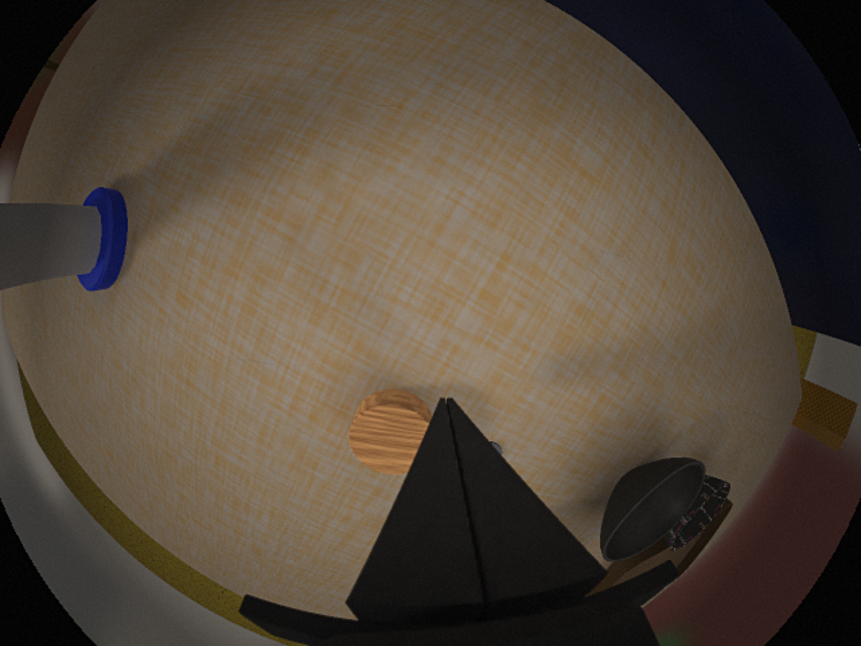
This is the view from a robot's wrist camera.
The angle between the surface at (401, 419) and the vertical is 90 deg.
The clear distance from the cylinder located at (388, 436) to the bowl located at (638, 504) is 16 cm.
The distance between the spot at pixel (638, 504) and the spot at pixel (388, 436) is 19 cm.
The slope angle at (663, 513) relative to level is 60 deg.
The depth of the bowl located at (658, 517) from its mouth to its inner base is 5 cm.
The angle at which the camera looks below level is 78 deg.
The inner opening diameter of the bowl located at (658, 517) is 11 cm.
